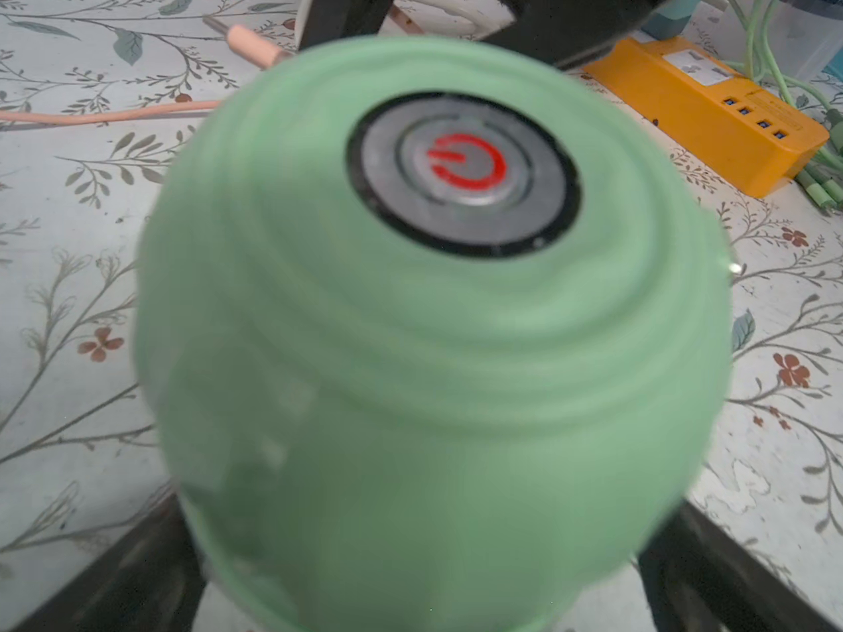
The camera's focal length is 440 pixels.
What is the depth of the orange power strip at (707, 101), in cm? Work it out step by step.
Actual size ≈ 5.3 cm
Opposite edges: (678, 143), (730, 69)
Size in pixels = √((730 - 678)² + (143 - 69)²) = 90 px
Depth = focal length × actual size / size in pixels = 440 × 5.3 / 90 = 25.9 cm
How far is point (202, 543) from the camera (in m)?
0.061
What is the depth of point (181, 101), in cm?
22.0
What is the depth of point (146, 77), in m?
0.234
